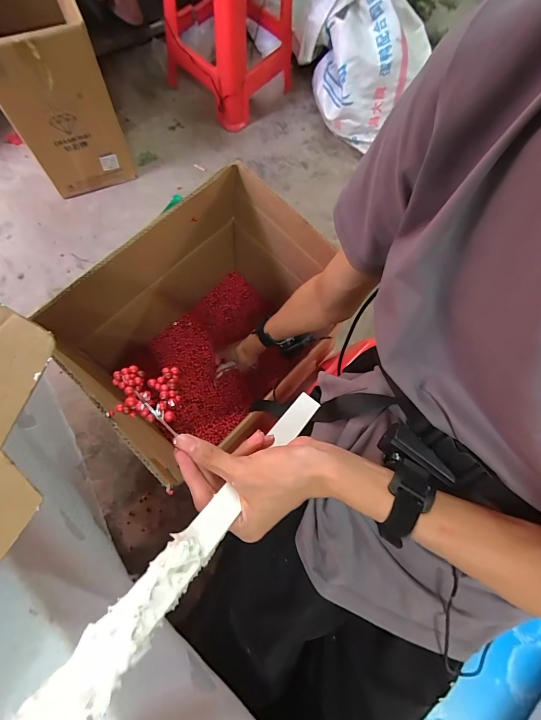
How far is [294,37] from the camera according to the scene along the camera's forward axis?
1.242 m

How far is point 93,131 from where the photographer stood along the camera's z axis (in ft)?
3.315

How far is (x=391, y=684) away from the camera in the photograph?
40.0cm

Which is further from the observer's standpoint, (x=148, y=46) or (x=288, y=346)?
(x=148, y=46)

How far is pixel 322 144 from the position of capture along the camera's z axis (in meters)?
1.285

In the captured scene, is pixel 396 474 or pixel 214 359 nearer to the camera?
pixel 396 474

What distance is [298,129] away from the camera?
1315 millimetres

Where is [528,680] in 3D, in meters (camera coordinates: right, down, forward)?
(0.346, 0.431, 0.460)

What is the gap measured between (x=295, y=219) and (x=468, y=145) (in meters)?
0.370

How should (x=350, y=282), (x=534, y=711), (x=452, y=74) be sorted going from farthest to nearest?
(x=534, y=711), (x=350, y=282), (x=452, y=74)

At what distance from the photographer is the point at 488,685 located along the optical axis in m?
0.461

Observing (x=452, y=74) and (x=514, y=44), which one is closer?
(x=514, y=44)

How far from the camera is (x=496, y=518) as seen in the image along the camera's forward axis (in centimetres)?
28.5

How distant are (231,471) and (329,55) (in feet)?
4.992

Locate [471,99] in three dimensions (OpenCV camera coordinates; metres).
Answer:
(0.105, -0.136, 0.180)

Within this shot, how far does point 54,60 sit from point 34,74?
0.202ft

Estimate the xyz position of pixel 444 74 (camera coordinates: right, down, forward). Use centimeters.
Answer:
(9.7, -15.9, 19.1)

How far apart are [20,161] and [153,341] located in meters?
0.902

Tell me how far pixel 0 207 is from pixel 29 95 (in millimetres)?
399

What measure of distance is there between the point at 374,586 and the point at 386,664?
0.114 meters

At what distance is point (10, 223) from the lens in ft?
3.635

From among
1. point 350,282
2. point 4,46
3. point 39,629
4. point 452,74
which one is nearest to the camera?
point 452,74

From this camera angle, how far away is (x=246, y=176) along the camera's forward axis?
1.842 ft
